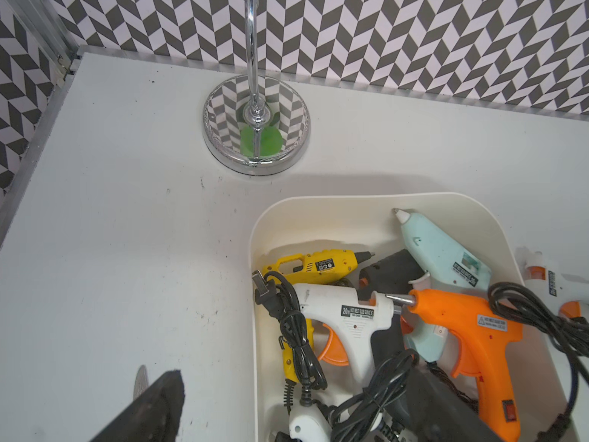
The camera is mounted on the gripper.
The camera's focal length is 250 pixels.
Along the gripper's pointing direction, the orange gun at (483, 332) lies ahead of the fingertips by 9.9 centimetres.
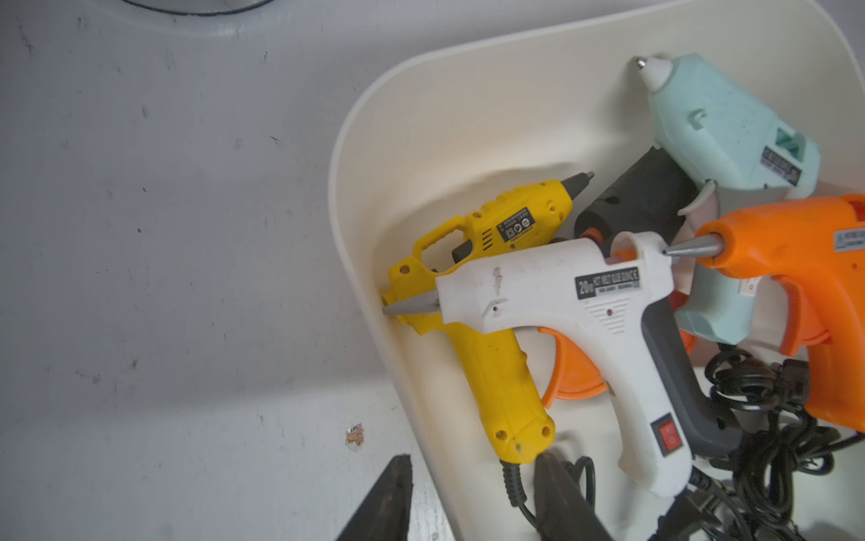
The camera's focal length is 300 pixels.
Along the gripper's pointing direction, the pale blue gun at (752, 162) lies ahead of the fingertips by 8.6 centimetres.
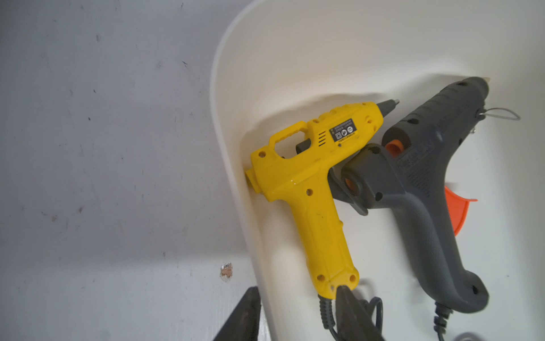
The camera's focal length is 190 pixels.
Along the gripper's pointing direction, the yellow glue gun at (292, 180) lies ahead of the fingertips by 5.2 centimetres.
